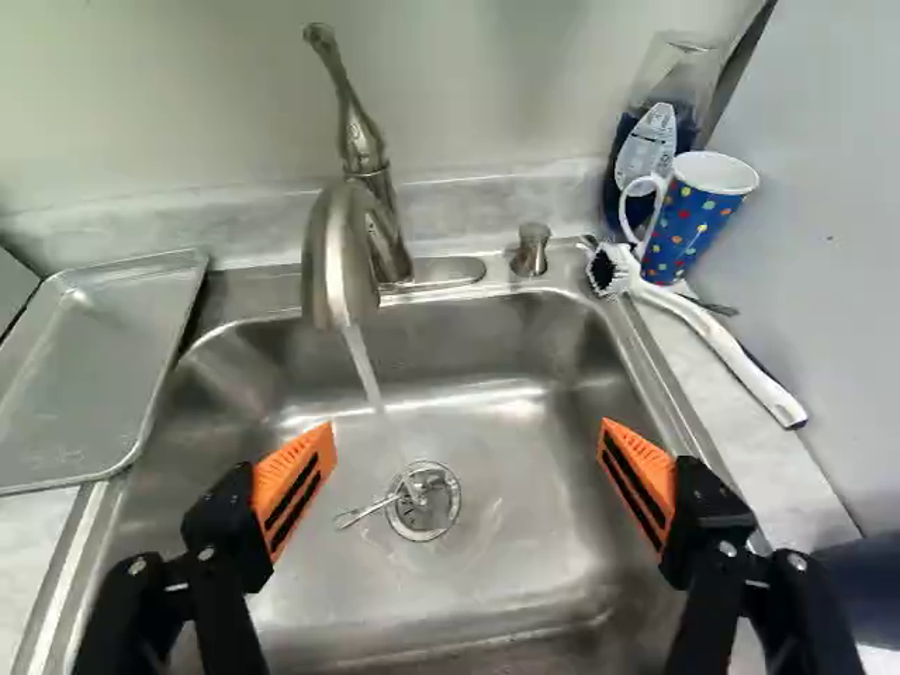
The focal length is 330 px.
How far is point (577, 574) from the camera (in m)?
0.433
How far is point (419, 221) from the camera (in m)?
0.491
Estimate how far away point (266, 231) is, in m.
0.465
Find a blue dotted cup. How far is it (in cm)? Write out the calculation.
Location: (710, 183)
Edge pixels: (644, 176), (714, 237)
Span in pixels = √((714 − 644)² + (237 − 176)²) = 93 px
True span ≈ 10.5 cm
Distance from the camera = focal length × true span / span in pixels = 330 × 10.5 / 93 = 37.3 cm
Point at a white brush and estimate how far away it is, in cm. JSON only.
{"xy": [613, 270], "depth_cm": 40.8}
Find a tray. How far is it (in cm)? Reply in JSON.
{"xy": [89, 350], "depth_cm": 38.3}
